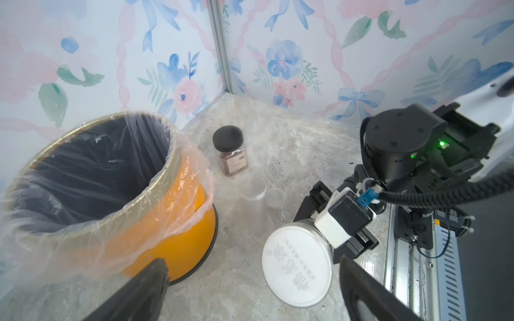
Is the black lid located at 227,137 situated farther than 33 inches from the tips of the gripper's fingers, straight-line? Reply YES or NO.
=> NO.
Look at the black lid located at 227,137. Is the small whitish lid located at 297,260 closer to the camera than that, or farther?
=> closer
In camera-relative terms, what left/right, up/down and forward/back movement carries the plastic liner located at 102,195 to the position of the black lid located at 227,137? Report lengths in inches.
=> right 9.3; up 5.0; forward 5.0
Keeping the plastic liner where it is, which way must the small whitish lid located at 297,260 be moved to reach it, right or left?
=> left
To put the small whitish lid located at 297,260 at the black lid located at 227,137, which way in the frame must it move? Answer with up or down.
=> up
